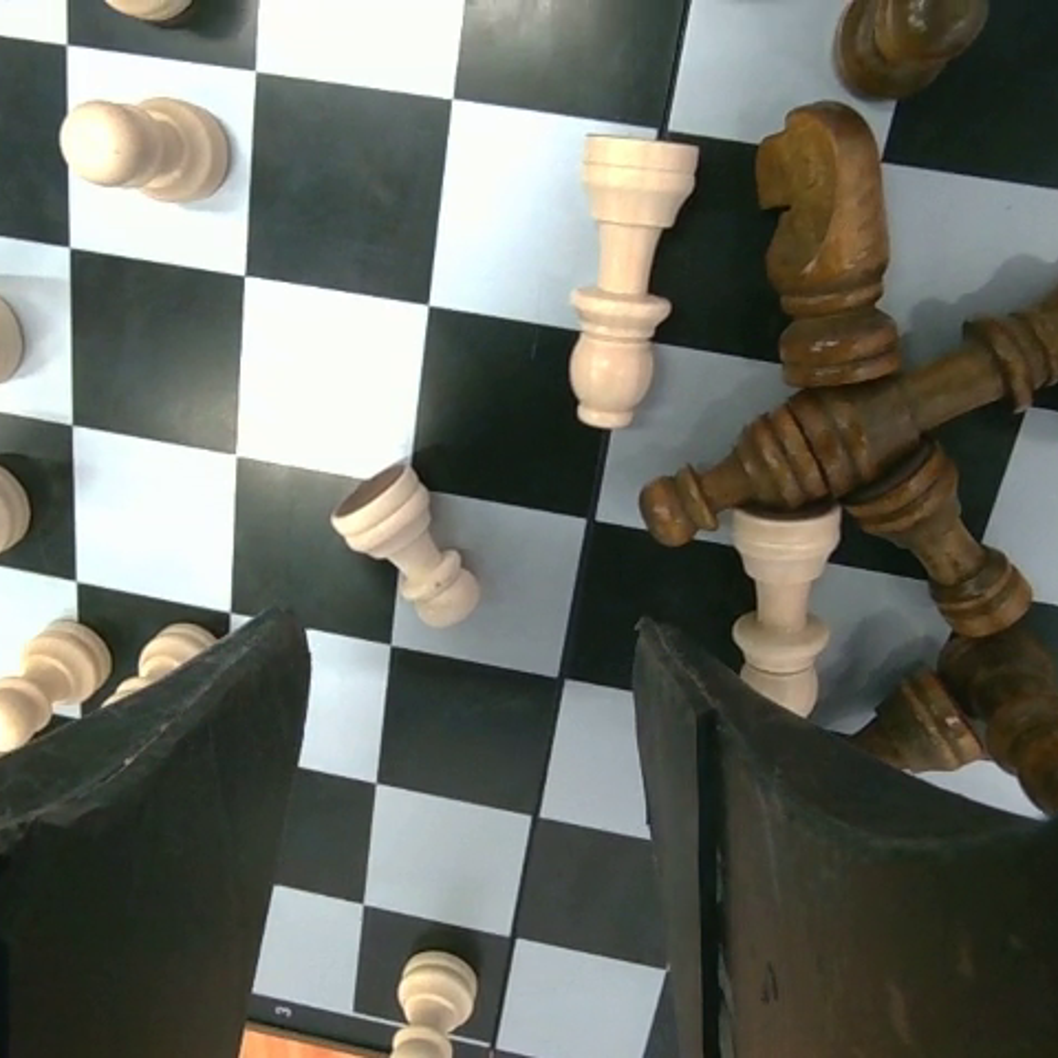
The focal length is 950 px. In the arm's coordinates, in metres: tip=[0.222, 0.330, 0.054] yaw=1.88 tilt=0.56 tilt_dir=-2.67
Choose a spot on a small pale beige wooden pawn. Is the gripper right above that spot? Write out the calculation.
Small pale beige wooden pawn: pixel (406, 543)
Spot straight below the gripper: (483, 590)
Offset right in the picture ≈ -0.012 m
Offset up in the picture ≈ 0.012 m
Picture right, in the arm's axes = (cos(yaw), sin(yaw)) = (cos(1.88), sin(1.88)) = (-0.304, 0.953)
Picture up, in the arm's axes = (-sin(yaw), cos(yaw)) = (-0.953, -0.304)
Move = offset right × picture right + offset up × picture up = -0.012 × (-0.304, 0.953) + 0.012 × (-0.953, -0.304) = (-0.008, -0.015) m
Goal = tip + move = (0.222, 0.330) + (-0.008, -0.015) = (0.214, 0.315) m
Length of the move = √((-0.008)² + (-0.015)²) = 0.017 m
Lined up (within 0.02 m)? 0.017 < 0.02, so yes
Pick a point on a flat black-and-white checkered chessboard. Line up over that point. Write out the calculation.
Flat black-and-white checkered chessboard: pixel (340, 210)
Spot straight below the gripper: (483, 590)
Offset right in the picture ≈ -0.022 m
Offset up in the picture ≈ 0.065 m
Picture right, in the arm's axes = (cos(yaw), sin(yaw)) = (cos(1.88), sin(1.88)) = (-0.304, 0.953)
Picture up, in the arm's axes = (-sin(yaw), cos(yaw)) = (-0.953, -0.304)
Move = offset right × picture right + offset up × picture up = -0.022 × (-0.304, 0.953) + 0.065 × (-0.953, -0.304) = (-0.055, -0.041) m
Goal = tip + move = (0.222, 0.330) + (-0.055, -0.041) = (0.167, 0.289) m
Length of the move = √((-0.055)² + (-0.041)²) = 0.069 m
Lined up to begin with (within 0.02 m)? 0.069 ≥ 0.02, so no
